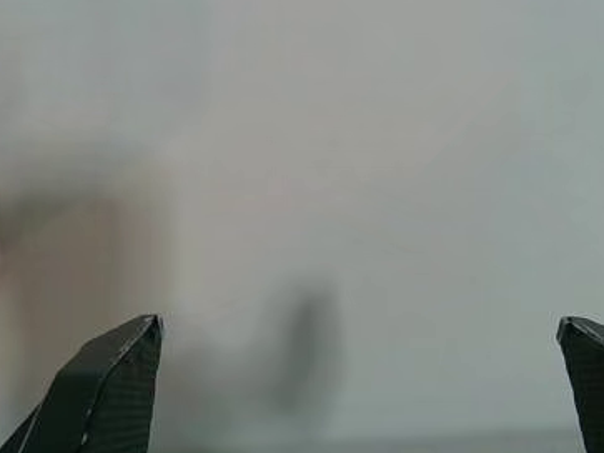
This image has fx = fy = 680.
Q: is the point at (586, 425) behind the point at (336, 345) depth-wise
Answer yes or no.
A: No
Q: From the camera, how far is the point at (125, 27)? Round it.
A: 0.26 meters
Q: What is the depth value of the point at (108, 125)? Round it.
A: 0.25 meters
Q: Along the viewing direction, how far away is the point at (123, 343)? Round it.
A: 0.10 meters
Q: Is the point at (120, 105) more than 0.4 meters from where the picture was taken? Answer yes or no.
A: No
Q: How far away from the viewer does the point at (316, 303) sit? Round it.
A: 0.26 meters
